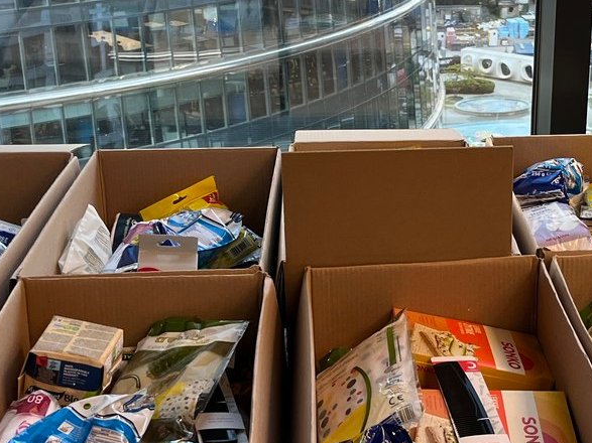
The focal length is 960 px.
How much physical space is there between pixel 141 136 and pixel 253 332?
1013 mm

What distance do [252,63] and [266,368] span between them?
115cm

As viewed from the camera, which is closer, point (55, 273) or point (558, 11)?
point (55, 273)

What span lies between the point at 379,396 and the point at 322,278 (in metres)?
0.26

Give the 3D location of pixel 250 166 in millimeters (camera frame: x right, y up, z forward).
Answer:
(-93, 117, 2035)

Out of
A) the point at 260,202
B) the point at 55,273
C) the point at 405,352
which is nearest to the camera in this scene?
the point at 405,352

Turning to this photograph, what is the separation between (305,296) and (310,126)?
1020mm

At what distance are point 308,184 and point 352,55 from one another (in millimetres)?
975

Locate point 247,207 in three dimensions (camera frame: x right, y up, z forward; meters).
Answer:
(-0.10, 0.03, 2.07)

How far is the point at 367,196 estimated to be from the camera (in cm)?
149

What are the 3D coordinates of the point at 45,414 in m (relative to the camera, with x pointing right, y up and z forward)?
(-0.34, -0.27, 1.40)

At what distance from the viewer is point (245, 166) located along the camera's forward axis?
2.04 meters

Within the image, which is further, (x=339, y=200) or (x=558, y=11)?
(x=558, y=11)

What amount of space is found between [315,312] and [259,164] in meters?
0.54

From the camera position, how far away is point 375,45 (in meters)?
2.37

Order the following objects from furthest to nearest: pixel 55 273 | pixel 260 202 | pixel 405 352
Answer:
1. pixel 260 202
2. pixel 55 273
3. pixel 405 352

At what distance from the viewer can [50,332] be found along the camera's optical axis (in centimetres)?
151

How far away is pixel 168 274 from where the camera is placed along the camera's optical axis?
1.57 m

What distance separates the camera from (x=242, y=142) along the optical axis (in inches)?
96.7

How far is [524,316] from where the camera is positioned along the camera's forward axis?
158 centimetres

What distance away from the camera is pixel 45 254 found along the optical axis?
66.8 inches

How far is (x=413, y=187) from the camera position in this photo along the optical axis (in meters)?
1.49

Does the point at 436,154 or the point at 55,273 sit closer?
the point at 436,154
